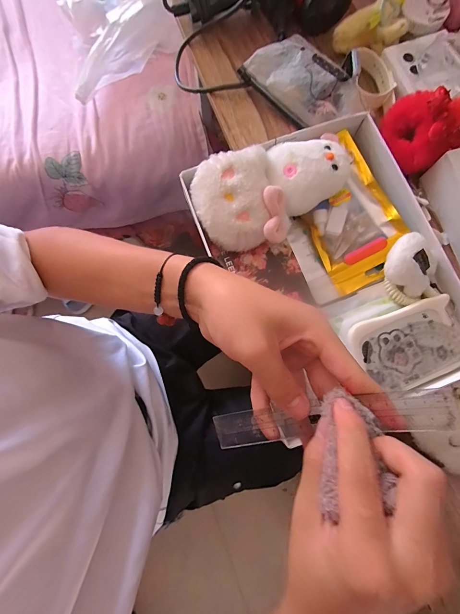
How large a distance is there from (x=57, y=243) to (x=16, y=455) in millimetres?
188

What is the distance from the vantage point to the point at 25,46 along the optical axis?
0.66 meters

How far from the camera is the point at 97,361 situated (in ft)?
1.23

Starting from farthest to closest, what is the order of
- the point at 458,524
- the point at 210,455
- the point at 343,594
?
the point at 210,455 > the point at 458,524 > the point at 343,594

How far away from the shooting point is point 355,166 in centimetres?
35.5

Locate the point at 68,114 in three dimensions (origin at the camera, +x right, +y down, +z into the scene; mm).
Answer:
(-320, -383, 599)

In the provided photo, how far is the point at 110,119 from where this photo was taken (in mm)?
605

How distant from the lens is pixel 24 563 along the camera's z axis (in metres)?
0.18

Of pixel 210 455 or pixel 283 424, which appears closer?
pixel 283 424

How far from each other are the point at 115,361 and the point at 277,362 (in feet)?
0.93

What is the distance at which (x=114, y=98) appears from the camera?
0.61 meters

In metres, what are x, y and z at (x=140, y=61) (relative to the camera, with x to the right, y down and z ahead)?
(-0.168, -0.461, 0.566)

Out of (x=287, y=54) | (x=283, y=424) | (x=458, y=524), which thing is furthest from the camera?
(x=287, y=54)

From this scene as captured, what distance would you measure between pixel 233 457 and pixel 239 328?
36.6cm

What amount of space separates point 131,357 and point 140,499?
19.6 centimetres

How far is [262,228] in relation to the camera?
1.024 ft

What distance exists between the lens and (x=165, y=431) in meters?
0.45

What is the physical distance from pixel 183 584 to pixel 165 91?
1.34 m

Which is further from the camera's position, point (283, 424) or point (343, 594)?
point (283, 424)

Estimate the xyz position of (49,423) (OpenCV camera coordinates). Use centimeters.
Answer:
(-14.6, 9.5, 24.4)

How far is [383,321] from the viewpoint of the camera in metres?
0.30

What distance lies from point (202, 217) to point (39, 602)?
1.027 ft

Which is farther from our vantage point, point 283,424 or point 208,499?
point 208,499
